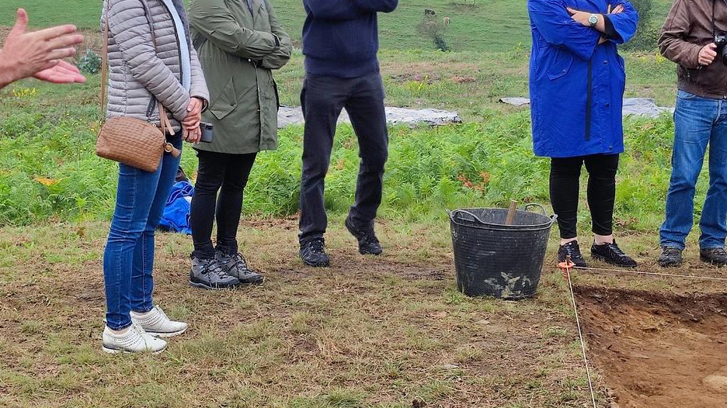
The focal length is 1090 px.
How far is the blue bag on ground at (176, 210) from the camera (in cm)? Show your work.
Edge pixels: (181, 178), (174, 232)
Physical size ≈ 40.3 cm
Size in pixels = sqrt((181 - 174)^2 + (232 - 178)^2) = 54 px
Distance from the camera = focal length * physical size / size in pixels = 1090 * 40.3 / 54 = 813.5 cm
